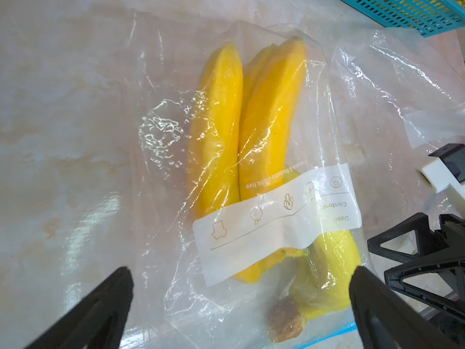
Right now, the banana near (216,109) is 10.6 centimetres from the gripper tips.
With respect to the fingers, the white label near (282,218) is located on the right.
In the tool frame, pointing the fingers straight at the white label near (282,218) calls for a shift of 2.8 centimetres right and 2.9 centimetres down.
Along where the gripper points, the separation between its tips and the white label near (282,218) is 6.3 centimetres.
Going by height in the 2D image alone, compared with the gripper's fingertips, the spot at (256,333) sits lower.
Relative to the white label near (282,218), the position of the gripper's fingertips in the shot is lower.
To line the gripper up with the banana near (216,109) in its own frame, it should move 1.9 centimetres left and 3.6 centimetres up.
